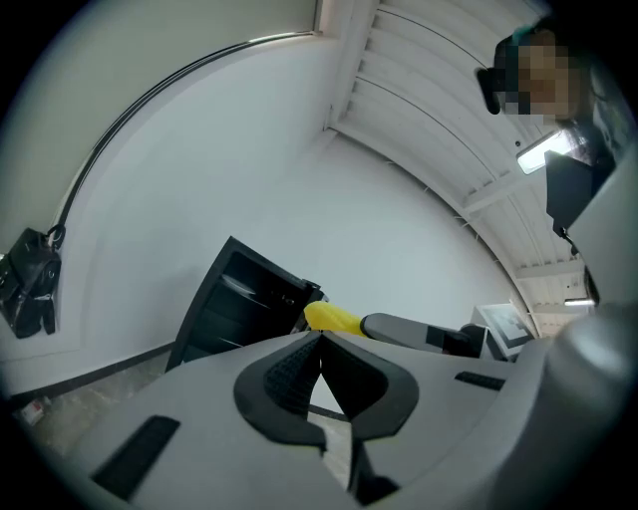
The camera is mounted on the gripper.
The fridge seen at (244, 304) sits 73 cm from the camera.
The vector from the fridge seen at (244, 304) to the corn seen at (332, 319) has a length of 73 cm.
Along the camera's viewing axis, the corn seen at (332, 319) is 16 cm out.
Point (325, 260) lies at roughly 127 cm from the camera.
By my estimate, point (258, 373) is 5 cm from the camera.
The vector from point (258, 373) to point (325, 260) has a length of 122 cm.
Between point (262, 241) and point (406, 173), the one that comes first in depth is point (262, 241).
